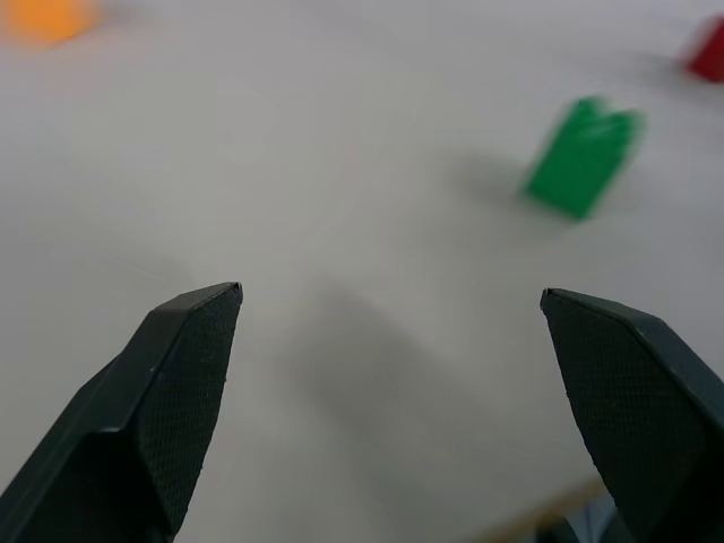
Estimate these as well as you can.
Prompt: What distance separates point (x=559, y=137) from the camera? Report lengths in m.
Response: about 0.186 meters

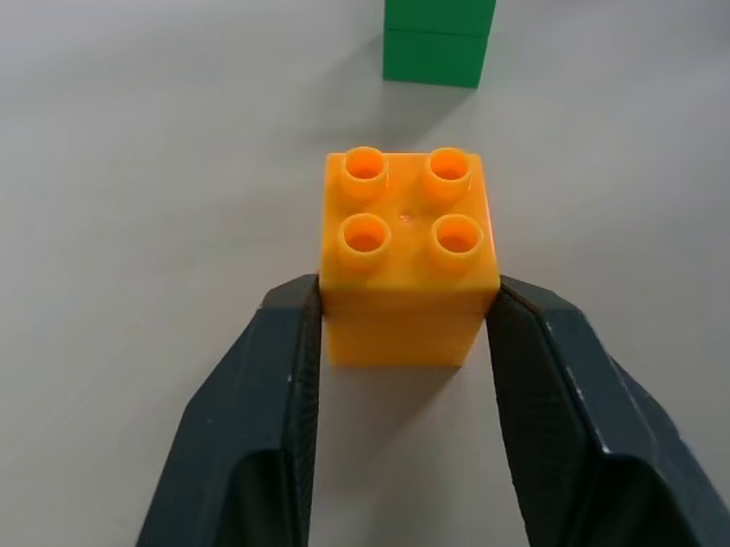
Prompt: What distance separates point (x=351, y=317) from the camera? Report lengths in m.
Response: about 0.100 meters

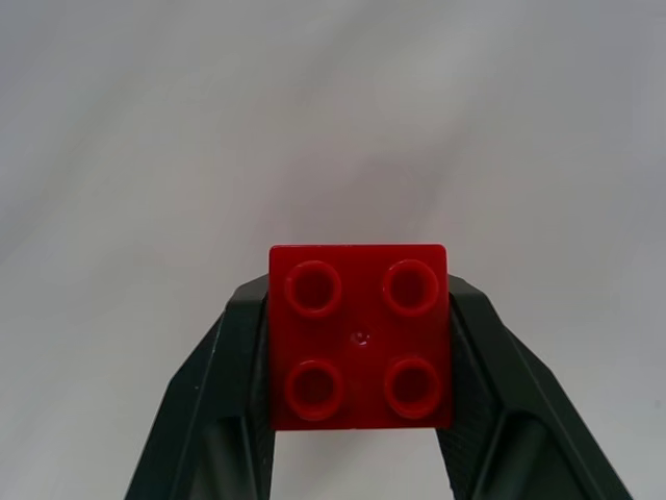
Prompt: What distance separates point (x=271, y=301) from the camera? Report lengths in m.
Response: about 0.073 meters

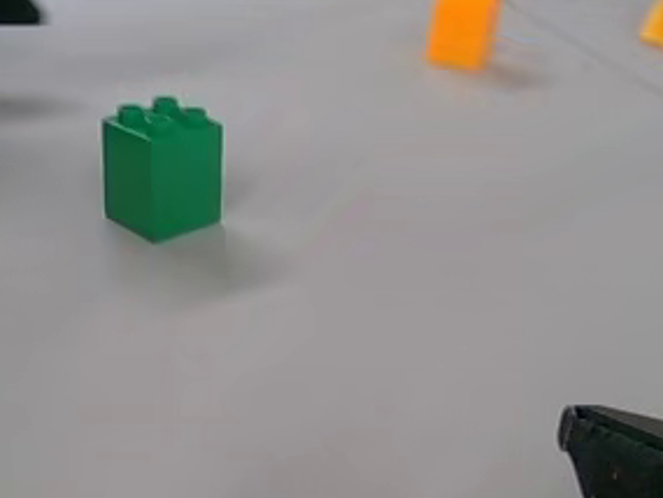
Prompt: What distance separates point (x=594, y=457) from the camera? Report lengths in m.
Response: about 0.100 meters

